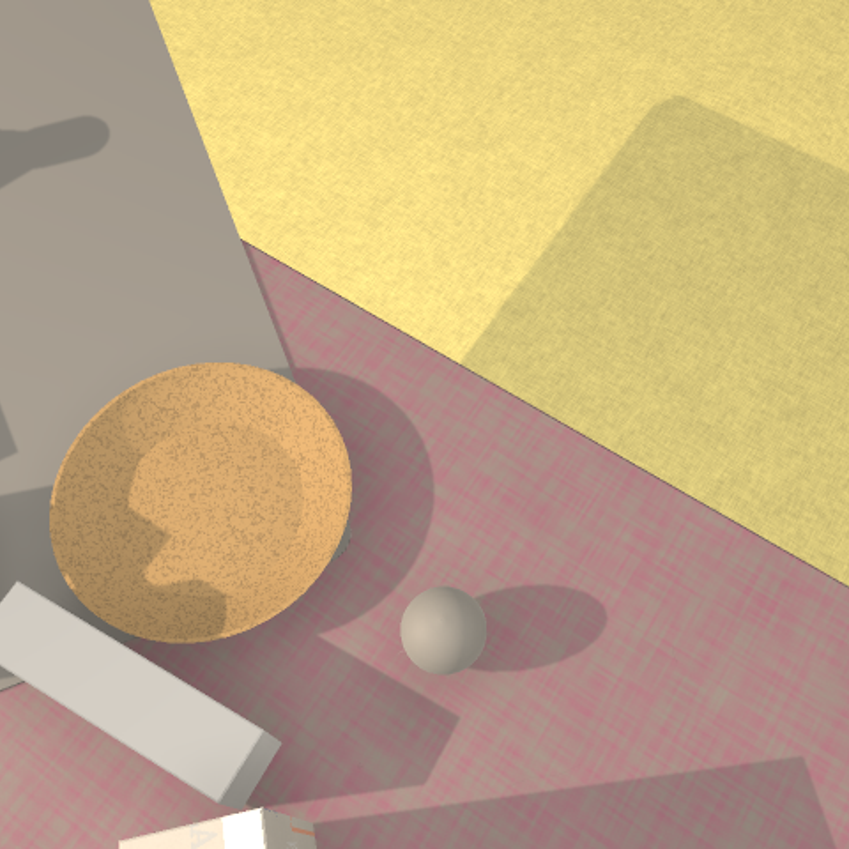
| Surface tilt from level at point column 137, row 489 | 0° |
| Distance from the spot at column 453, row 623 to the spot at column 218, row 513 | 0.14 meters |
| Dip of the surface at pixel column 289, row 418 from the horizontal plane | 34° |
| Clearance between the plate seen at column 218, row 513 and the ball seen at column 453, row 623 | 0.04 meters |
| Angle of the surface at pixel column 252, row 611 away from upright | 52° |
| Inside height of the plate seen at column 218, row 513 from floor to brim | 0.02 meters |
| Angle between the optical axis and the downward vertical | 26° |
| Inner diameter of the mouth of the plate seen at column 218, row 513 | 0.14 meters |
